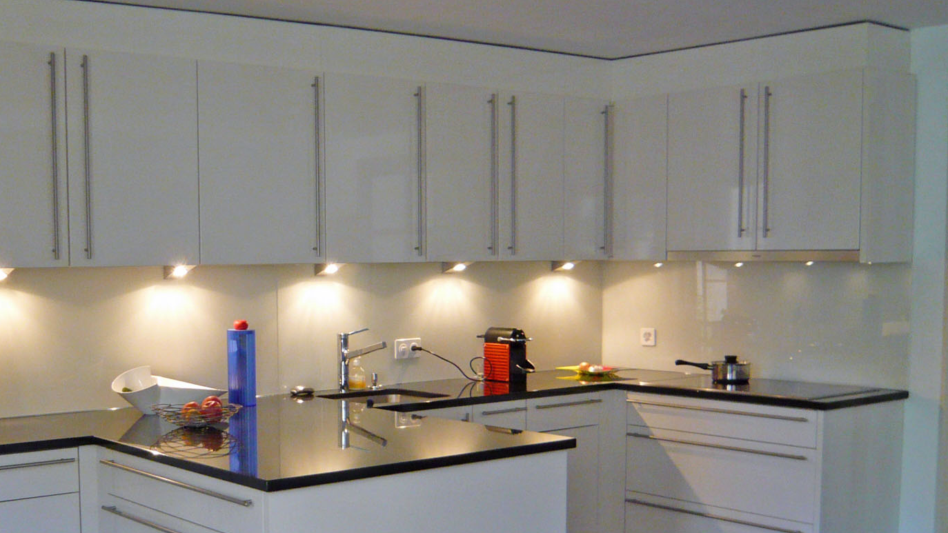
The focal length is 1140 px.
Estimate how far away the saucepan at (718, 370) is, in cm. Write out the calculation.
Edges: (675, 364), (749, 364)
Real size: about 32.8 cm
Size in pixels = 749 - 675 = 74 px
Distance from the camera = focal length * real size / size in pixels = 1140 * 32.8 / 74 = 505.3 cm
